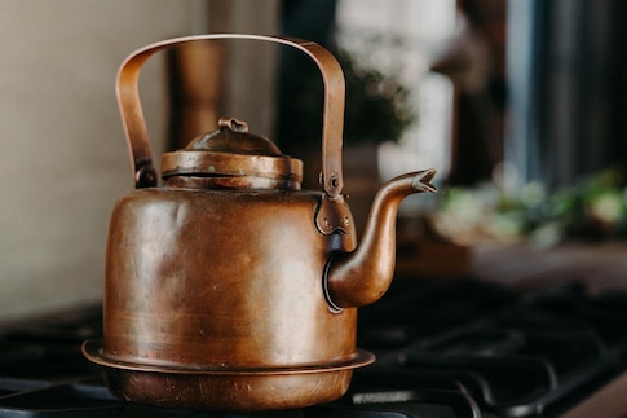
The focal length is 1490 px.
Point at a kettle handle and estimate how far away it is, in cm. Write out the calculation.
Location: (307, 47)
Opposite edges: (118, 104), (343, 109)
Size in the image = sqrt((343 - 118)^2 + (109 - 104)^2) = 225 px
Real size: about 17.7 cm
Depth = focal length * real size / size in the image = 1490 * 17.7 / 225 = 117.2 cm
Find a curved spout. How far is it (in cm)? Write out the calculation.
Location: (374, 246)
Opposite edges: (340, 307), (419, 171)
Size in the image = sqrt((419 - 340)^2 + (307 - 171)^2) = 157 px
Real size: about 11.5 cm
Depth = focal length * real size / size in the image = 1490 * 11.5 / 157 = 109.1 cm
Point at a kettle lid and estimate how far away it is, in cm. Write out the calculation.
Location: (232, 161)
Opposite edges: (163, 158), (303, 165)
Size in the image = sqrt((303 - 163)^2 + (165 - 158)^2) = 140 px
Real size: about 10.2 cm
Depth = focal length * real size / size in the image = 1490 * 10.2 / 140 = 108.6 cm
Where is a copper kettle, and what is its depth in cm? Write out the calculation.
Location: (241, 263)
Opposite edges: (197, 408), (303, 40)
Size in the image = sqrt((303 - 197)^2 + (408 - 40)^2) = 383 px
Real size: about 27.4 cm
Depth = focal length * real size / size in the image = 1490 * 27.4 / 383 = 106.6 cm
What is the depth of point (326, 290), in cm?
109.0
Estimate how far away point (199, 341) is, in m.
1.050
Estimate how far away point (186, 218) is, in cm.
105.8
